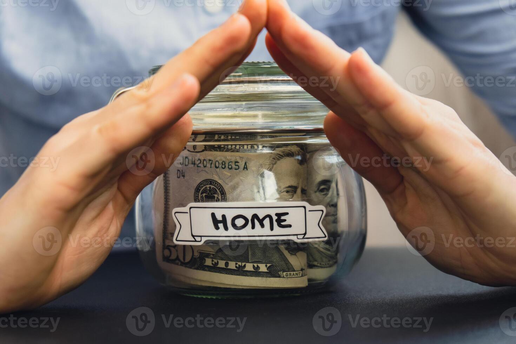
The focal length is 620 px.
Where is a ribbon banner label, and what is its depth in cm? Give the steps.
Position in the image: (248, 222)
Opposite edges: (175, 223), (321, 220)
Size in the image = sqrt((321 - 175)**2 + (223 - 220)**2) = 146 px
True size ~ 6.3 cm
Distance from the camera = focal length * true size / size in the image = 620 * 6.3 / 146 = 26.8 cm
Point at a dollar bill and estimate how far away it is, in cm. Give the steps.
Position in the image: (238, 184)
Opposite edges: (182, 153), (306, 285)
Size in the image = sqrt((306 - 182)**2 + (285 - 153)**2) = 181 px
True size ~ 8.0 cm
Distance from the camera = focal length * true size / size in the image = 620 * 8.0 / 181 = 27.4 cm
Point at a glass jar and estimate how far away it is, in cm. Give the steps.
Position in the image: (253, 196)
Opposite edges: (210, 295), (301, 89)
Size in the image = sqrt((301 - 210)**2 + (295 - 89)**2) = 225 px
True size ~ 10.1 cm
Distance from the camera = focal length * true size / size in the image = 620 * 10.1 / 225 = 27.8 cm
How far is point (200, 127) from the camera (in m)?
0.28
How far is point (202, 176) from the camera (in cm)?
27.7
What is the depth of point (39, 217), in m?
0.25
